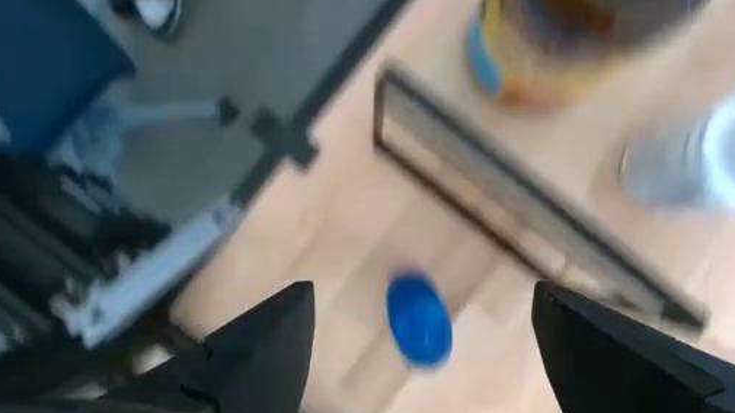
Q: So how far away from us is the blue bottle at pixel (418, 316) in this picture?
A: 30.6 centimeters from the camera.
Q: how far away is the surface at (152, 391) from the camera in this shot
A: That's 5.9 centimeters.
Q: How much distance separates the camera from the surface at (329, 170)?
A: I'd say 40.7 centimeters.
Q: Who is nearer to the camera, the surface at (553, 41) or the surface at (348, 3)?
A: The surface at (553, 41) is closer to the camera.
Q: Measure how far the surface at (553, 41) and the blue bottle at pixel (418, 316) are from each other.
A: Looks like 19.2 centimeters.
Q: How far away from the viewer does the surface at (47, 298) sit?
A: Roughly 38.1 centimeters.
